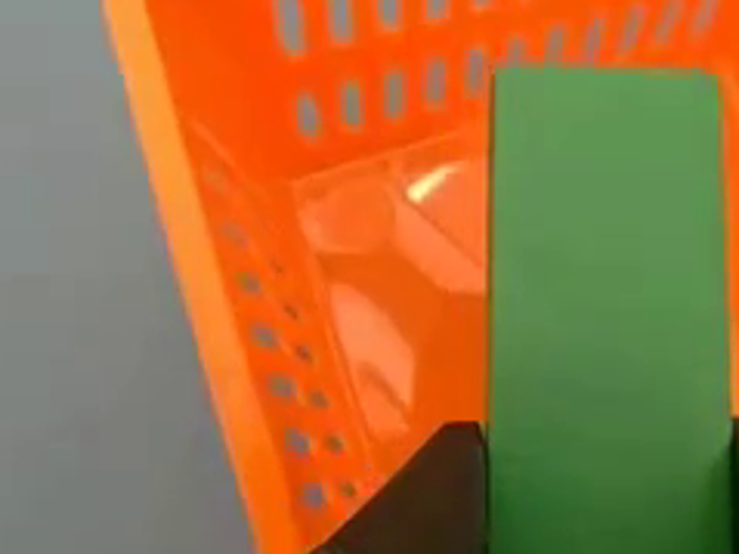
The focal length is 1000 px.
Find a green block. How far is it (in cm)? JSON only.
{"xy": [610, 286], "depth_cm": 9.5}
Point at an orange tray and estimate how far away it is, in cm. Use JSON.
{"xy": [279, 7], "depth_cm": 12.7}
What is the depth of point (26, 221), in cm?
16.2
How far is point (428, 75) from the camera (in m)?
0.152
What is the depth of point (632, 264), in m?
0.095
